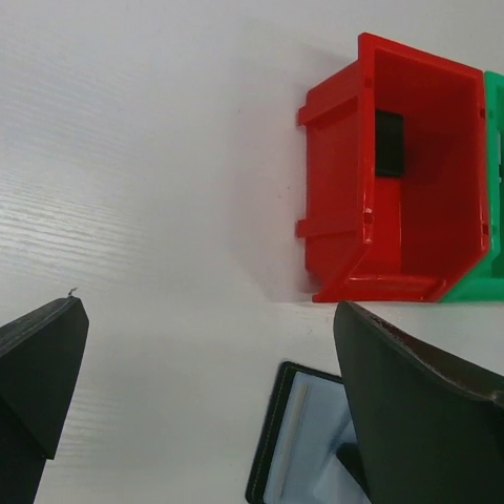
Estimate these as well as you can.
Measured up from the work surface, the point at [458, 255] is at 5.7 cm.
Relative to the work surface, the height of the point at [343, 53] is 0.0 cm.
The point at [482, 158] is 7.7 cm above the work surface.
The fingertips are 16.1 cm off the work surface.
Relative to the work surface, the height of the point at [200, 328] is 0.0 cm.
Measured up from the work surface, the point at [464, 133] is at 6.5 cm.
